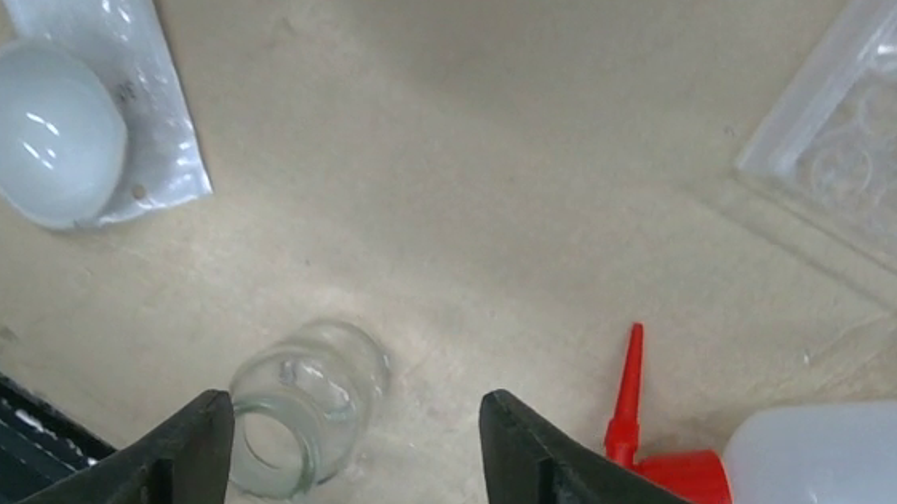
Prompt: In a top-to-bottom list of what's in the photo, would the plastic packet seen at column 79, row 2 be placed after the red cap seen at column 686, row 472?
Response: no

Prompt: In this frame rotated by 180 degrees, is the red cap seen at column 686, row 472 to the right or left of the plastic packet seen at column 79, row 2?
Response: left

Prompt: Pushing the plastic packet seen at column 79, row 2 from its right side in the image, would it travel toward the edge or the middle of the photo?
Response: the edge

